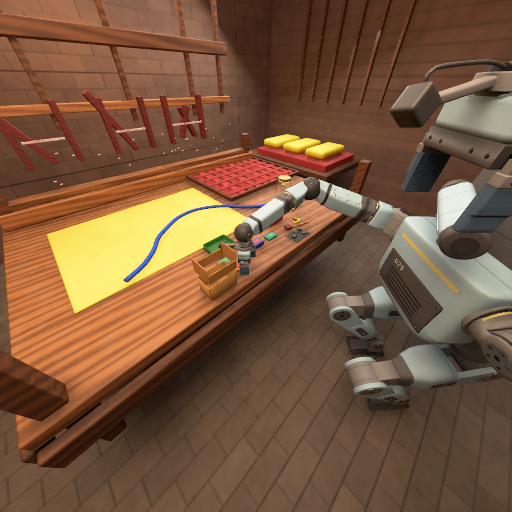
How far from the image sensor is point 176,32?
2097mm

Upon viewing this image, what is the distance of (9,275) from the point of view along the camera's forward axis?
2.987 feet

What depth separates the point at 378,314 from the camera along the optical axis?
1054 millimetres

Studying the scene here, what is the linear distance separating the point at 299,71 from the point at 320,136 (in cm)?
88.1

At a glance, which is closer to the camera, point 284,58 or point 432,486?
point 432,486

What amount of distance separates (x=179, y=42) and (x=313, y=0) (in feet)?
6.505

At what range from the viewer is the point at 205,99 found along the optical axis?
187.2 centimetres

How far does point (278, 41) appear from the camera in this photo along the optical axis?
9.142ft

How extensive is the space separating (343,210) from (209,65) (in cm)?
280.0

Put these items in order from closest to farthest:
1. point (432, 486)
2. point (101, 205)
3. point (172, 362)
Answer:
1. point (172, 362)
2. point (432, 486)
3. point (101, 205)

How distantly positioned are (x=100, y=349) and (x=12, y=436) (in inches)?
40.95

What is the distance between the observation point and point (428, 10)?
5.906 ft

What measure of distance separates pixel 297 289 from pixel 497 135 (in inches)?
65.56

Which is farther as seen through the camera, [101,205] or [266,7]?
[266,7]

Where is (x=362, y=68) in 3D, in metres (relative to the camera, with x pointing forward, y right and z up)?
(2.295, 1.221, 2.150)

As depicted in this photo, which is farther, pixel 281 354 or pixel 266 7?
pixel 266 7

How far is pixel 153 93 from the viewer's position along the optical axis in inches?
86.72

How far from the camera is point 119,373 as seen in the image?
2.010 ft

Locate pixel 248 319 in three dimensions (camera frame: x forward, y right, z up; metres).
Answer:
(1.554, -0.058, -0.493)

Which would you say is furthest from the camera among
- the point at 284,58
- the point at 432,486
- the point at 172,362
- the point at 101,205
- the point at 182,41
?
the point at 284,58

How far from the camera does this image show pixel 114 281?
0.878 metres

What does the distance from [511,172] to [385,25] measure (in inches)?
122.76

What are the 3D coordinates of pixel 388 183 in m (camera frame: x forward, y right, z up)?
(2.633, 1.743, 0.954)
